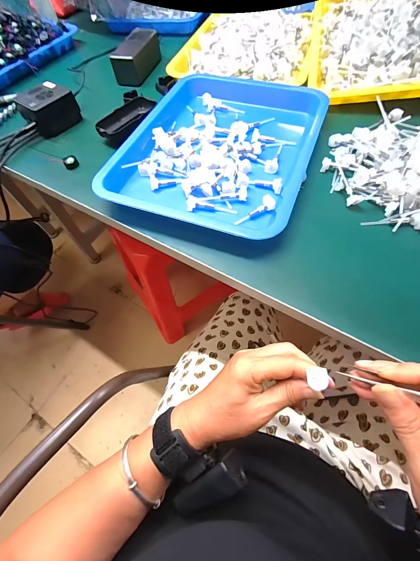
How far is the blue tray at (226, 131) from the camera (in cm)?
40.6
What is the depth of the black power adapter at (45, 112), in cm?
47.0
